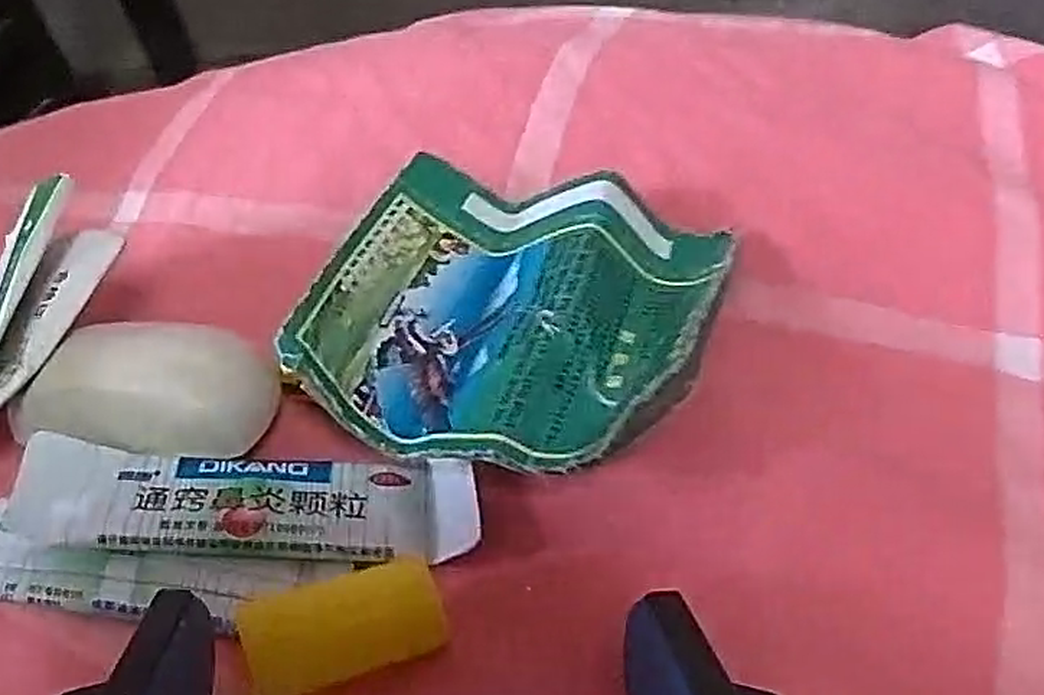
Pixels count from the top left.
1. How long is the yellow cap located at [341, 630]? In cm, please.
3.0 cm, roughly.
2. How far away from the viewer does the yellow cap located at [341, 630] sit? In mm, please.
Maybe 122 mm.
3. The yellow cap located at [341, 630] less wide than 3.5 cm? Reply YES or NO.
YES
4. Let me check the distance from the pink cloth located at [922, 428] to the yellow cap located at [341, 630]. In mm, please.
I get 99 mm.
